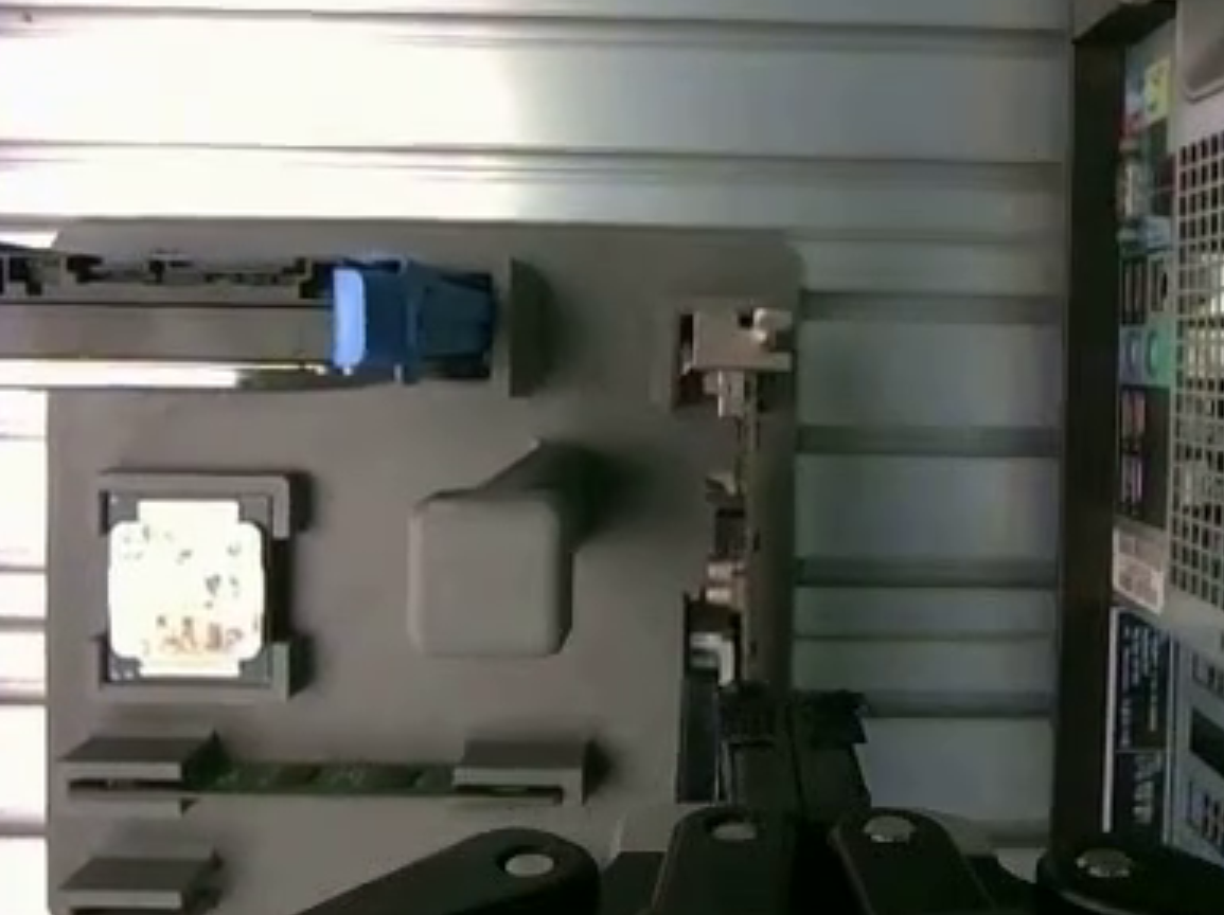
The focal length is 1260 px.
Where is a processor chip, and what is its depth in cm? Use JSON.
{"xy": [185, 579], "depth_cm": 35.0}
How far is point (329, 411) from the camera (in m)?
0.37
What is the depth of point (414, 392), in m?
0.37
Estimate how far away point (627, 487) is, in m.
0.37
